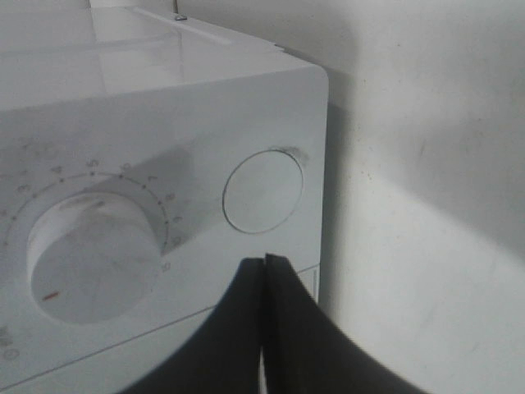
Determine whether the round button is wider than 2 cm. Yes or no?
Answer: Yes
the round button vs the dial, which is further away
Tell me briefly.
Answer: The round button, it's more distant.
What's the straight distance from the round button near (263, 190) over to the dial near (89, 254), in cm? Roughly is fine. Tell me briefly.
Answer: Estimated: 7 cm.
